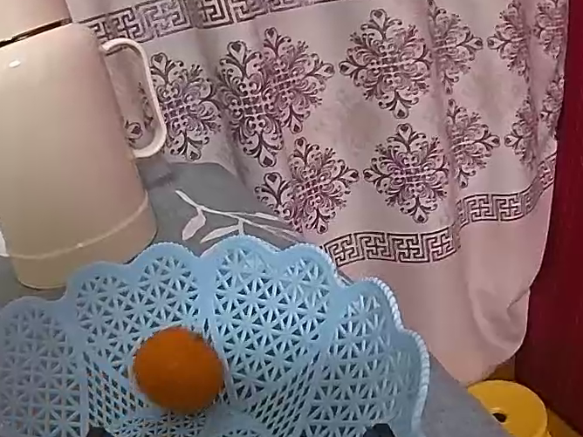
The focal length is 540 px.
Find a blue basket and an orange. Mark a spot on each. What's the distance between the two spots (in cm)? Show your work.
Blue basket: at (298, 300), depth: about 23.6 cm
Orange: at (177, 370), depth: about 22.6 cm
Difference in the image plane: about 6.0 cm
Depth difference = 23.6 - 22.6 = 1.0 cm
Distance = sqrt(difference in the image plane^2 + depth difference^2) = sqrt(6.0^2 + 1.0^2) = 6.1 cm
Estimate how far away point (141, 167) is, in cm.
56.3
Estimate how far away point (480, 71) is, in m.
0.711
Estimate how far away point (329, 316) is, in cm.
22.0
